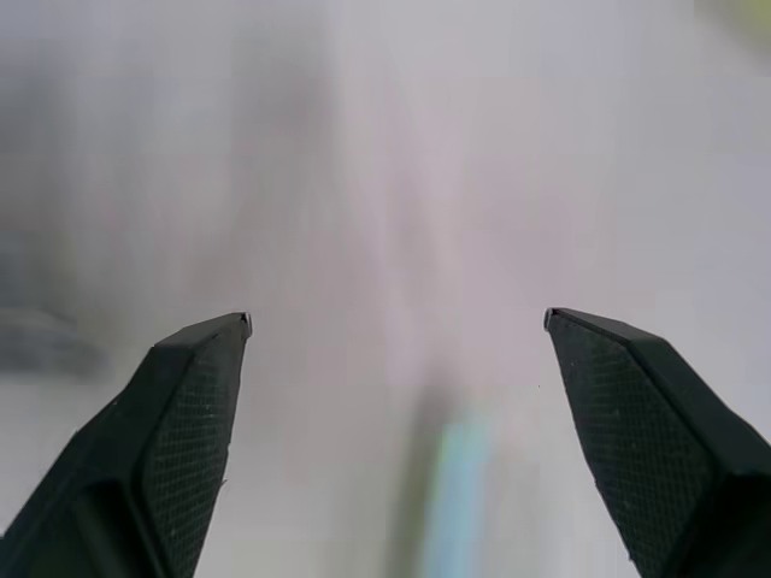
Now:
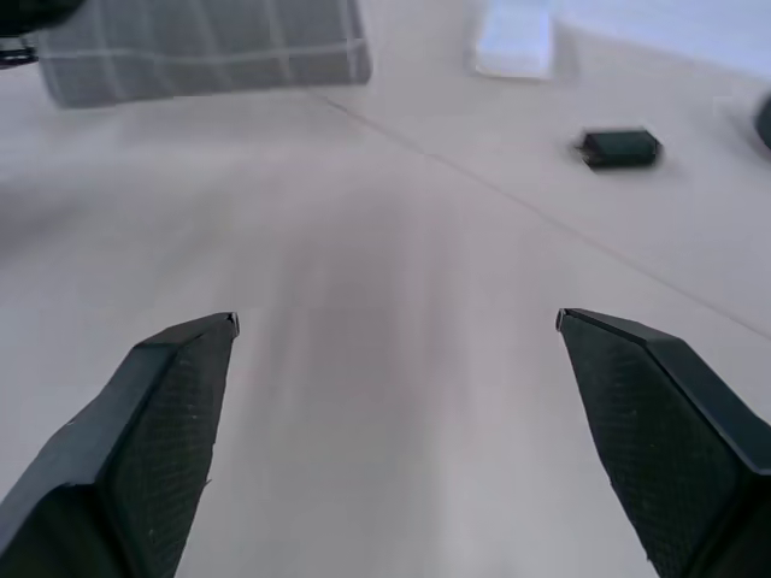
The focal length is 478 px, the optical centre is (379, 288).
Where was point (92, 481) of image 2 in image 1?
on the gripper
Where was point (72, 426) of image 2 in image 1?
on the gripper
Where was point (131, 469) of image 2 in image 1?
on the gripper
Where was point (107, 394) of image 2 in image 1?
on the gripper
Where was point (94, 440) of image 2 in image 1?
on the gripper
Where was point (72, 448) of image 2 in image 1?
on the gripper
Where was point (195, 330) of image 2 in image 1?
on the gripper
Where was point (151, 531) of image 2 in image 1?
on the gripper
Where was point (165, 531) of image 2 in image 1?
on the gripper
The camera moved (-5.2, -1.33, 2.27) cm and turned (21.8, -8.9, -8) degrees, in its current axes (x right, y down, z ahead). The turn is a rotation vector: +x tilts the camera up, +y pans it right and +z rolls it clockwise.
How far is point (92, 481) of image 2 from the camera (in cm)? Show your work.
Match in image 1: it moves with the camera, so can't triangulate
Estimated depth ≈ 5.4 cm
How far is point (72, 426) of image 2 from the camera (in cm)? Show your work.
Match in image 1: it moves with the camera, so can't triangulate
Estimated depth ≈ 6.1 cm
